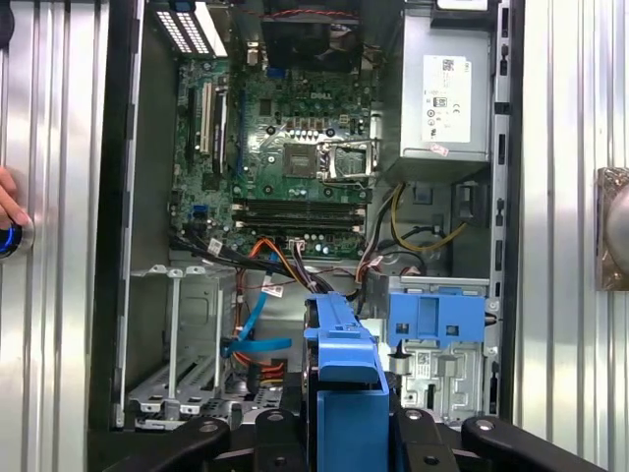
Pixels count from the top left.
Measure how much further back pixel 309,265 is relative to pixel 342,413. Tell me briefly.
Pixel 309,265 is farther by 0.367m.
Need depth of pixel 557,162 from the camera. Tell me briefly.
Pixel 557,162 sits about 0.507m away.
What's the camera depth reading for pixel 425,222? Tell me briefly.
I'd say 0.493m.
